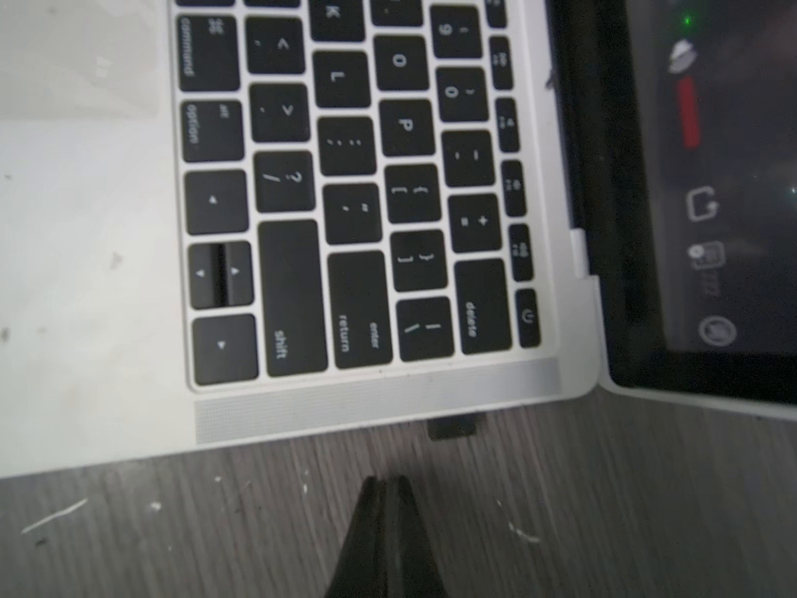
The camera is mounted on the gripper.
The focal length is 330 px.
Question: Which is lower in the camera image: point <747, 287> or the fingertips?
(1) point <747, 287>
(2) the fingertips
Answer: (2)

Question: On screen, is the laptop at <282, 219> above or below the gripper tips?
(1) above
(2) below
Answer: (1)

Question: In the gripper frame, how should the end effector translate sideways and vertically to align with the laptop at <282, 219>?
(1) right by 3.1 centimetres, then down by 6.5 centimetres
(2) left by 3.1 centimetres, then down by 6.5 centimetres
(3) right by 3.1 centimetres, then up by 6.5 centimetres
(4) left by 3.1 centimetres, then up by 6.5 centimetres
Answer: (4)

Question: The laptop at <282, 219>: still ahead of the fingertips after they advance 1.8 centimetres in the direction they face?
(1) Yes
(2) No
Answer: (1)

